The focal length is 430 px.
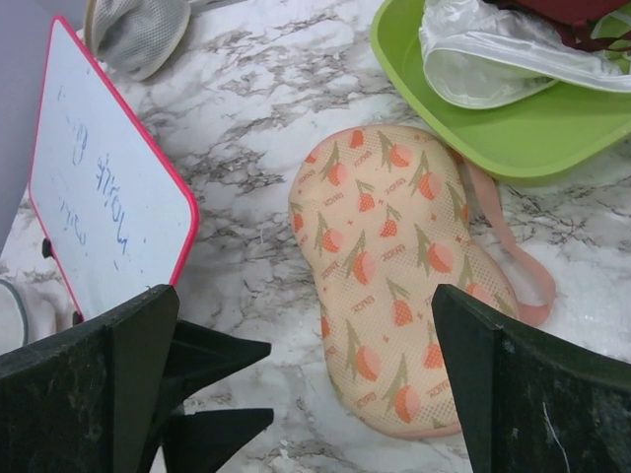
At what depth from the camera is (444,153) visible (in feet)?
1.38

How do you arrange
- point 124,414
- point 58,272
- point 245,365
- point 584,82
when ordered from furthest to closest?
point 58,272
point 584,82
point 245,365
point 124,414

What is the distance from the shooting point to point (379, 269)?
1.265 feet

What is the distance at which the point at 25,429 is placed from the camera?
0.240ft

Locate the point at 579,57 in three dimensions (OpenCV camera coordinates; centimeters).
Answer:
(23.2, -15.7, 36.9)

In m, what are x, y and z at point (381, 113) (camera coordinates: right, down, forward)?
(0.078, -0.146, 0.509)

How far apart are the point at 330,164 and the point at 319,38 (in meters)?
0.23

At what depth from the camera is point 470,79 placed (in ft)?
1.40

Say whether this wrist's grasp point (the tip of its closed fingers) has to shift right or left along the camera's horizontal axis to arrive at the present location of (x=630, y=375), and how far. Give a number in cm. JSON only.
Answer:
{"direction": "right", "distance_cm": 5.6}

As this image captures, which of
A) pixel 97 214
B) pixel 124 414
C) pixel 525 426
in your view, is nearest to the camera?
pixel 525 426

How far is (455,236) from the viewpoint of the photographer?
0.38 metres

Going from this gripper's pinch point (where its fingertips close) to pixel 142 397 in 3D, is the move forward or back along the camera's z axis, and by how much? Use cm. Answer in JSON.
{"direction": "back", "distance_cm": 2.9}

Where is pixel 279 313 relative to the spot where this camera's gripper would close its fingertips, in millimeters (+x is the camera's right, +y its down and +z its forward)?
(-35, 67, 330)

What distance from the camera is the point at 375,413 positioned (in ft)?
1.19

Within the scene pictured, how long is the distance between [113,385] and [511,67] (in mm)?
419

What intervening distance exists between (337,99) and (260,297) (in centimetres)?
26.6

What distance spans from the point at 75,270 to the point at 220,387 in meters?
0.26

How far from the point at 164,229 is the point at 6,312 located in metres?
0.37

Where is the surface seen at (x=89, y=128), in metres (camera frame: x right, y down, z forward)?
(-0.263, -0.126, 0.498)

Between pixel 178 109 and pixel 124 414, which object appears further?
pixel 178 109

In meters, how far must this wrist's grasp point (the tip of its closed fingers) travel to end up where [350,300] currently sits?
0.25

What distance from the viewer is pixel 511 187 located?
0.42 metres

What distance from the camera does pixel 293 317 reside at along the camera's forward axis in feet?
1.54

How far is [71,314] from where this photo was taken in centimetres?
61.2

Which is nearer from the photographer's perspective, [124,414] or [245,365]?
[124,414]

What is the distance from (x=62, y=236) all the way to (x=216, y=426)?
0.39m

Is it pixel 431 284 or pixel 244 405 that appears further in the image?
pixel 244 405
